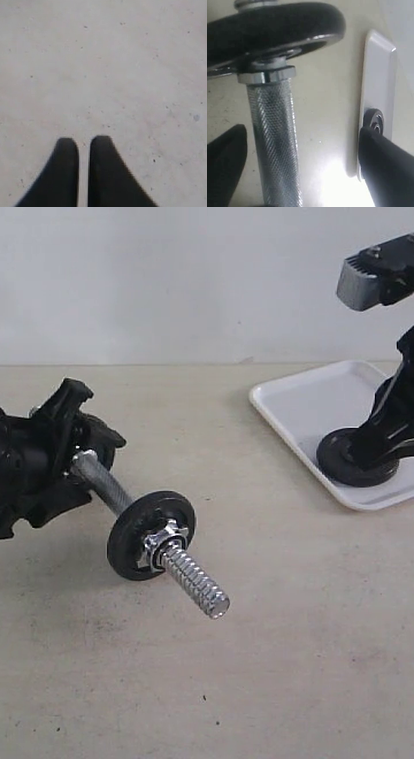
| pixel (23, 126) distance from viewpoint (centimeters) | 30.1 |
| lens-to-pixel (176, 137) distance (centimeters) | 29.5 |
| camera depth of pixel (186, 87) (centimeters) | 29.7 |
| range to pixel (140, 88) (centimeters) | 29.8 |
| measured depth of pixel (54, 140) (centimeters) | 29.9 |
